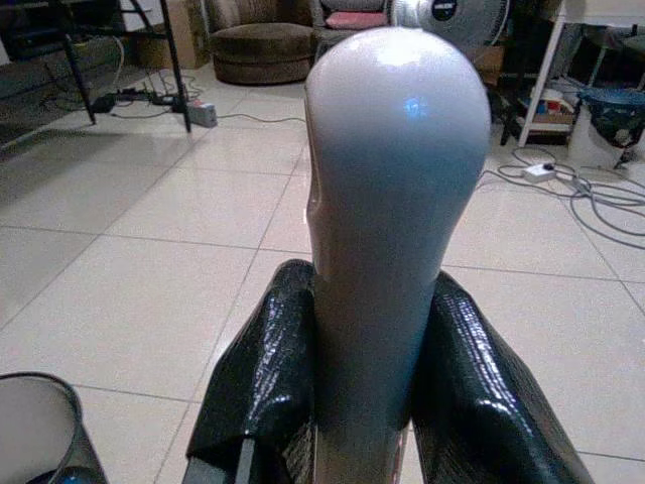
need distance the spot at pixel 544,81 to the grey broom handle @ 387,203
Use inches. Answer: 72.1
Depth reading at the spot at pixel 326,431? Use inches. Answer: 3.1
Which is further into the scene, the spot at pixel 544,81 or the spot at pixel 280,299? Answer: spot at pixel 544,81
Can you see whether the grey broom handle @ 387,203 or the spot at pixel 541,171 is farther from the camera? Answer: spot at pixel 541,171
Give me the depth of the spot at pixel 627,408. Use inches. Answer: 31.0
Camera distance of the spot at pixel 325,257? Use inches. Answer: 2.4
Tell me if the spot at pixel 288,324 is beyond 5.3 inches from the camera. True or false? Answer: False.
